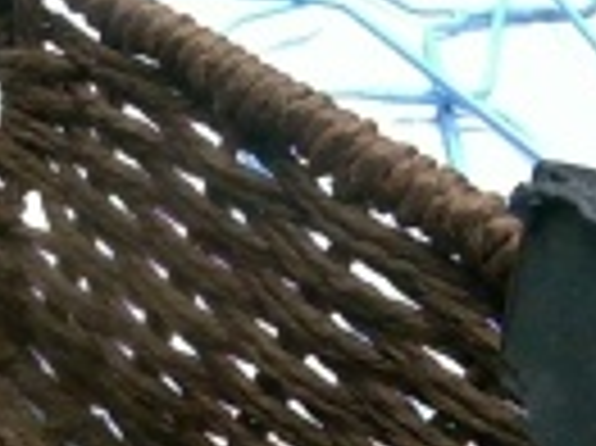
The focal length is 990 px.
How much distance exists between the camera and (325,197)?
0.16 metres

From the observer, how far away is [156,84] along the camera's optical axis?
0.18m

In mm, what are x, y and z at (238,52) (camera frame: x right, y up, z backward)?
(-10, 28, -165)

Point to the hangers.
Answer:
[434,2]

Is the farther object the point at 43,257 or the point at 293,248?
the point at 43,257

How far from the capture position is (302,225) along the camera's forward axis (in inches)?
6.44

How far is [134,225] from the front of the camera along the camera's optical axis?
19.0cm

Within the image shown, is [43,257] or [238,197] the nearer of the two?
[238,197]

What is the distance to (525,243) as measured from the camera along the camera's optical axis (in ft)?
0.38

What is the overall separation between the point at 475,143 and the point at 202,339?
202 mm

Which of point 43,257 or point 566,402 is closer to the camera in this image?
point 566,402

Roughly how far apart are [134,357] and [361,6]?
25.7 centimetres

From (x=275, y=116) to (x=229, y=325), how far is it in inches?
1.66

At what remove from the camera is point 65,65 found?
0.621 feet

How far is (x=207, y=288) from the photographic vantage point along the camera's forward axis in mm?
182

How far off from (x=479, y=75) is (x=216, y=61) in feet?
0.82

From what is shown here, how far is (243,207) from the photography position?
171 millimetres

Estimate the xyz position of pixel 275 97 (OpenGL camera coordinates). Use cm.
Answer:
(-0.4, 1.9, -15.9)
